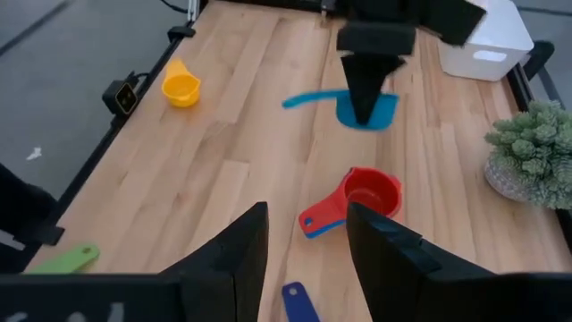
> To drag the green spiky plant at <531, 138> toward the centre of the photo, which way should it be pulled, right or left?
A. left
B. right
A
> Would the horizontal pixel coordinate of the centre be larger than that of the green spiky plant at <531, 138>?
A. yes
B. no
B
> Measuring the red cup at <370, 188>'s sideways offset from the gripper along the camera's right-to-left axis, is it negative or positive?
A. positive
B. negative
B
